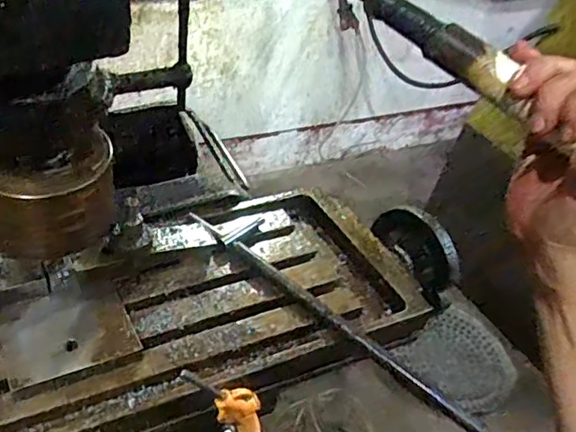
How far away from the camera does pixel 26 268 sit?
53.6cm

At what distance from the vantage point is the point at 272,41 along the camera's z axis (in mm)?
1930

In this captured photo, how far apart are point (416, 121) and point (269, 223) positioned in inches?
76.04

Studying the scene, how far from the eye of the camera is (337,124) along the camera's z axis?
2.354 m

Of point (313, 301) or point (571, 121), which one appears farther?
point (313, 301)

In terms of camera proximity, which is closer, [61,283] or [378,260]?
[61,283]

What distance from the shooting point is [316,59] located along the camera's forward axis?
2094 mm

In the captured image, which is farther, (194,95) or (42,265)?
(194,95)

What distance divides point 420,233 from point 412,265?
0.045m

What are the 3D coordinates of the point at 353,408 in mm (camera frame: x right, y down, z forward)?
(164, 512, 1520)

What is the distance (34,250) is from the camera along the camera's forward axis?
0.482 m

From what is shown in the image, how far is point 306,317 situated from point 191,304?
0.408 ft

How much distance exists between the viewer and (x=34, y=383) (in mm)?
469

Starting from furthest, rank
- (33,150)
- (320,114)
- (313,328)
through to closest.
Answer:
(320,114) > (313,328) > (33,150)

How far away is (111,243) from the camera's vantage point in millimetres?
578

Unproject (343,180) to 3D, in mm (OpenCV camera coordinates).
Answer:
(215, -145, 2425)

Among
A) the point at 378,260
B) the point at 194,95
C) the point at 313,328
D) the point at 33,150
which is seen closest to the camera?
the point at 33,150

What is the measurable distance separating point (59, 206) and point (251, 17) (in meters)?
1.474

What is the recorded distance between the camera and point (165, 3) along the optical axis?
159.0 cm

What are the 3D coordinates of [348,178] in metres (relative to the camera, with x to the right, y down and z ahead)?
(0.230, -0.149, 2.395)

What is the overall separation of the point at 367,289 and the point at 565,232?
0.395 m

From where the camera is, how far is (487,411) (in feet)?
5.426

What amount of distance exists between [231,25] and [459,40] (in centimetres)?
154.2
